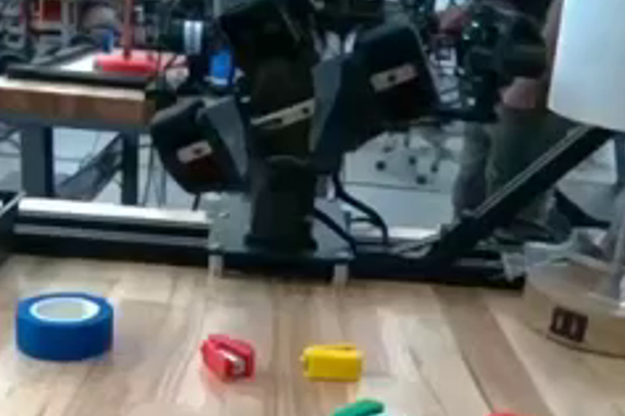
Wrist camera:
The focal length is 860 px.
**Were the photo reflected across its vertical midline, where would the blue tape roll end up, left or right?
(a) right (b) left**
(a) right

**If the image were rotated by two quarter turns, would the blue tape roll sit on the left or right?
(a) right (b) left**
(a) right

